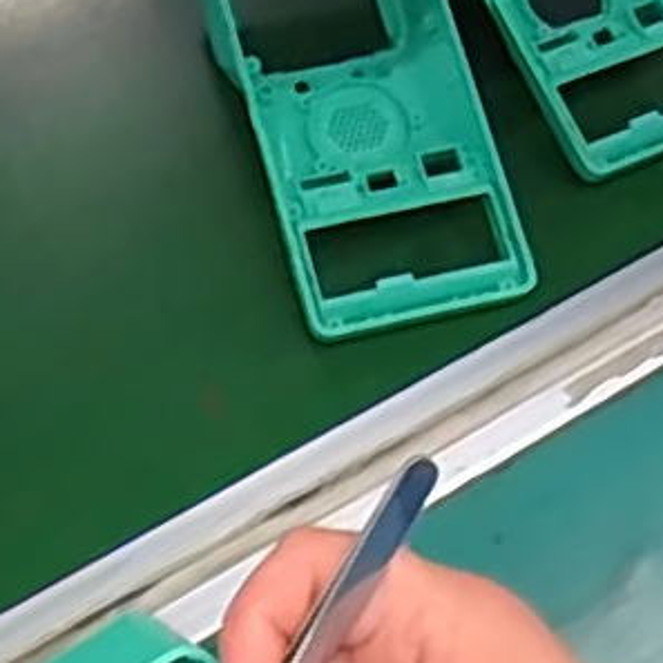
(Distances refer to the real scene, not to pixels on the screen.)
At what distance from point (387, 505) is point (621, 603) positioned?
135 mm

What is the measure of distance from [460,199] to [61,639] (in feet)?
0.659

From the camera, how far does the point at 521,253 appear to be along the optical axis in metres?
0.430

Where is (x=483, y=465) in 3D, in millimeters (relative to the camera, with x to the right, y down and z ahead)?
(48, 42, 391)

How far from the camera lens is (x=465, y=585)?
27.2 cm

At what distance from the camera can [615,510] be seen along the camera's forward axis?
1.268ft

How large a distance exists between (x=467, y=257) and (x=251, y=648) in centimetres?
21.0

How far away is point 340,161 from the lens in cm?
44.5

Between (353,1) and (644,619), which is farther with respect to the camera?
(353,1)

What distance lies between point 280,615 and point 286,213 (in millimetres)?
188

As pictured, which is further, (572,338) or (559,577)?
(572,338)

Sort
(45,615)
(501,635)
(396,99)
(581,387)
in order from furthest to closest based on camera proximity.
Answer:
(396,99) → (581,387) → (45,615) → (501,635)

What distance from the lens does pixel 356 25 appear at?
19.80 inches

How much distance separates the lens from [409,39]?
491mm

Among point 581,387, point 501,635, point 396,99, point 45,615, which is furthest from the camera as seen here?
point 396,99

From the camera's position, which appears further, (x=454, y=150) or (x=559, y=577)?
(x=454, y=150)

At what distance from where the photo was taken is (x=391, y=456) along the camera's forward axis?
388mm

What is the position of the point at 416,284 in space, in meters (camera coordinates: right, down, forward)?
(0.028, -0.016, 0.421)

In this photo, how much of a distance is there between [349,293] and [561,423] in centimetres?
8.1

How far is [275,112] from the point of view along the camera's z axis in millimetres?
447

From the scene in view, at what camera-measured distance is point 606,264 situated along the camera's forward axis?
1.531 ft

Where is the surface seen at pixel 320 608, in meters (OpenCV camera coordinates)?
(-0.002, 0.059, 0.266)

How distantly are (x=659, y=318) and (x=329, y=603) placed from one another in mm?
202
